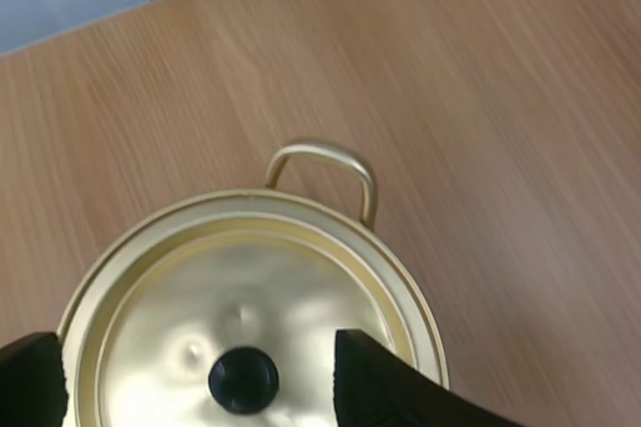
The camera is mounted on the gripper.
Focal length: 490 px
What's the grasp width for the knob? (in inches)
1.0

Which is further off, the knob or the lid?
lid

